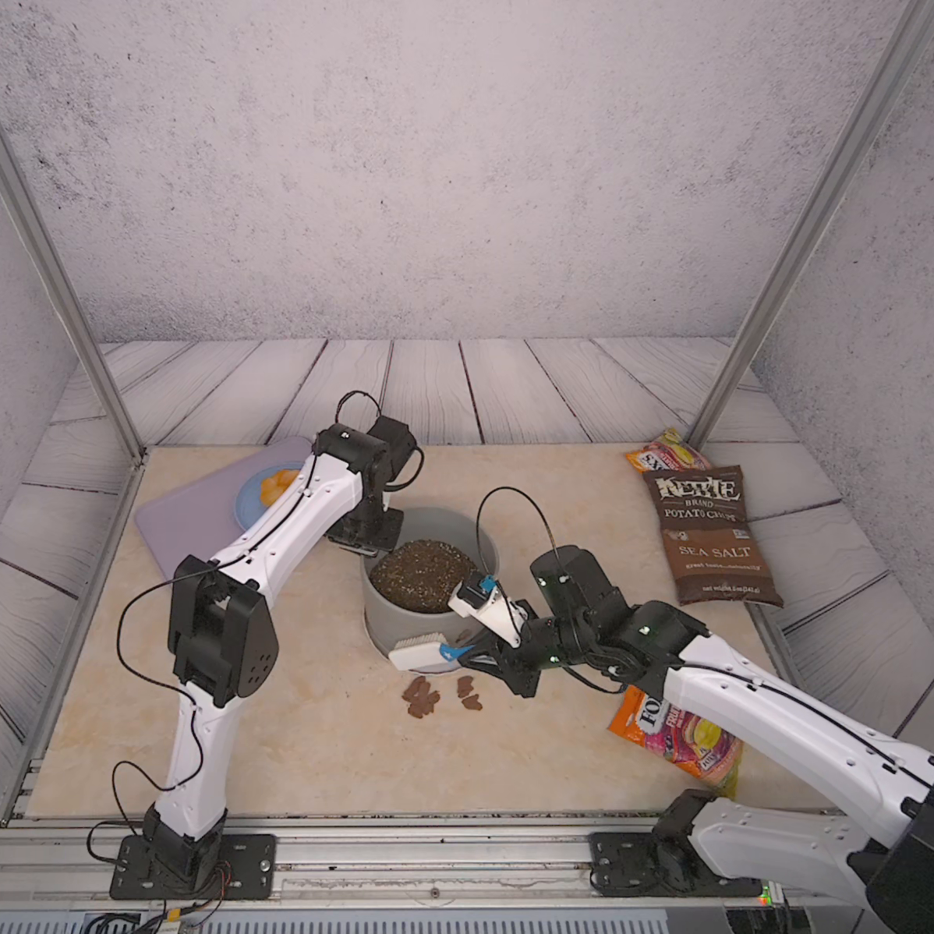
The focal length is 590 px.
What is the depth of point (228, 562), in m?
0.548
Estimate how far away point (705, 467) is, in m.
1.173
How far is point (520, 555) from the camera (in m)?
1.066
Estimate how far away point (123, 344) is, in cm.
108.3
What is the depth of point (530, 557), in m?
1.066
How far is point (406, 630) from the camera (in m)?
0.802
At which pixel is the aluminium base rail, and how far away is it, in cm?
(620, 862), 74.3 cm
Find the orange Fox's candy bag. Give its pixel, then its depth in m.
(670, 454), 1.177 m
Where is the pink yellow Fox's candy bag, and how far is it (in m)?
(695, 746), 0.817 m
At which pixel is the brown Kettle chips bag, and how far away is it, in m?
(711, 552), 1.034 m
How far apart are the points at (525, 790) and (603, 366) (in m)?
0.754
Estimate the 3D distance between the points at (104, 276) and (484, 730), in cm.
94.9
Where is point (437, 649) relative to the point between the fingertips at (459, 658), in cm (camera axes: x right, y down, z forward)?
-2.6, -0.6, 2.0
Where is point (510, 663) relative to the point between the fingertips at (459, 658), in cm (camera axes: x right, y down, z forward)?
4.4, -2.2, -9.7
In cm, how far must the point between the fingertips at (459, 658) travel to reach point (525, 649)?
11.4
